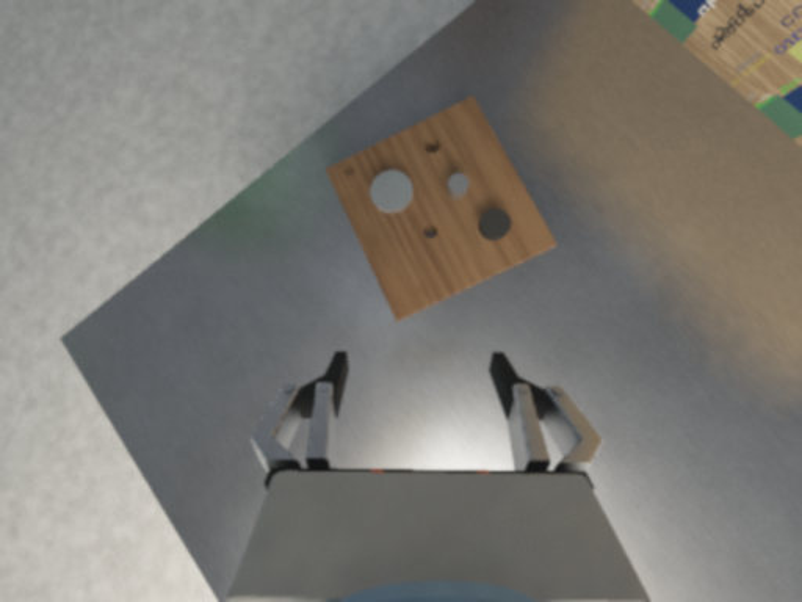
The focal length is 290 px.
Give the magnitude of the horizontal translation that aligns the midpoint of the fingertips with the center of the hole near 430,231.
~0.127m

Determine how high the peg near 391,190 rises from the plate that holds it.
~0.008m

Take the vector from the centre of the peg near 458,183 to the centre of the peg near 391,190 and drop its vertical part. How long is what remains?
~0.074m

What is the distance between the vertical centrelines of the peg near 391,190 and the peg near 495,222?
~0.121m

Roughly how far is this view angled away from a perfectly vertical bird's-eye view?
~7°

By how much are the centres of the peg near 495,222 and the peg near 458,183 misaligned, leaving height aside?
~0.059m

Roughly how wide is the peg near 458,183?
~0.022m

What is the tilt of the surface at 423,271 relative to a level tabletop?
~0°

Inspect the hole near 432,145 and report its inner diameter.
~0.018m

